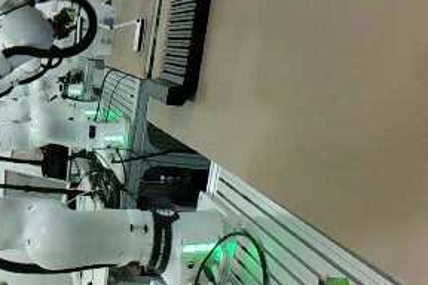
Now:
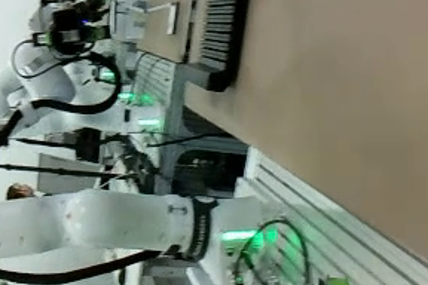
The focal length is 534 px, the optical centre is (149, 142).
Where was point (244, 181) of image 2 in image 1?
[206, 195]
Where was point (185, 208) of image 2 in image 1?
[146, 221]
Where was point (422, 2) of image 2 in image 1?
[371, 12]
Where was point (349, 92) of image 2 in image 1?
[302, 103]
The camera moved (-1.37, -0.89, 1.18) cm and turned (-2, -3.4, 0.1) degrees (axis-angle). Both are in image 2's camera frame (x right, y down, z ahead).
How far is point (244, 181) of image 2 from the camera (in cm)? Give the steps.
Match in image 1: (206, 195)
Lens distortion: small
Without the rotation = (206, 195) rotated by (2, 3.4, -0.1) degrees = (238, 176)
Parallax in x = 238 − 244 = -6 px, too small to triangulate
Estimated depth ≈ 115.2 cm
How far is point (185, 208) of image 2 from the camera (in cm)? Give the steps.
Match in image 1: (146, 221)
Lens distortion: small
Without the rotation = (146, 221) rotated by (2, 3.4, -0.1) degrees = (178, 202)
Parallax in x = 178 − 185 = -7 px, too small to triangulate
Estimated depth ≈ 102.0 cm
